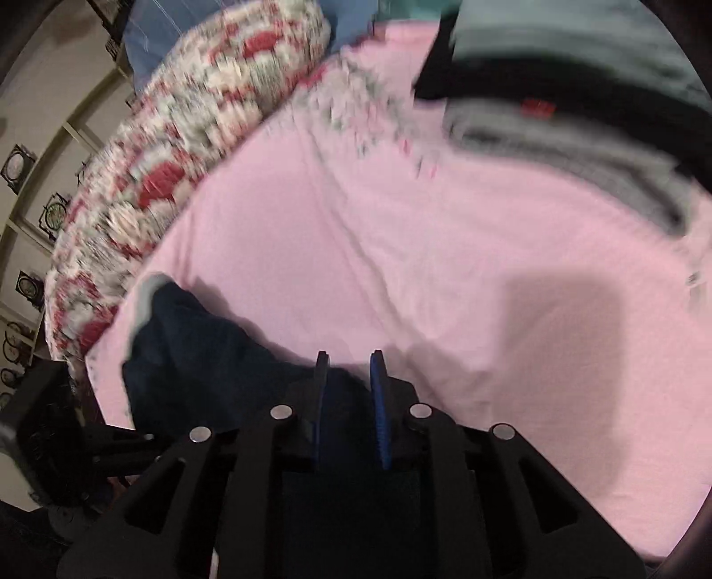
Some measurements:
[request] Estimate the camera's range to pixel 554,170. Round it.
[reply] around 16 centimeters
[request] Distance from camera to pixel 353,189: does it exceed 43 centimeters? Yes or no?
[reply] no
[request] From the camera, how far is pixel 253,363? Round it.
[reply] around 18 centimeters
